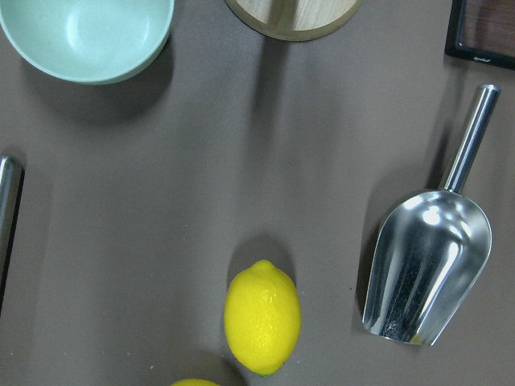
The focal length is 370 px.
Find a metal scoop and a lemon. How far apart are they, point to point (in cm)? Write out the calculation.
Metal scoop: at (433, 244), depth ≈ 32.9 cm
Lemon: at (261, 313), depth ≈ 28.5 cm
Difference in the image plane ≈ 15.9 cm
Depth difference = 32.9 - 28.5 = 4.4 cm
Total distance = √(difference in the image plane² + depth difference²) = √(15.9² + 4.4²) = 16.5 cm
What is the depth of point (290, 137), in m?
0.353
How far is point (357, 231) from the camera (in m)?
0.355
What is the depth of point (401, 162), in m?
0.360
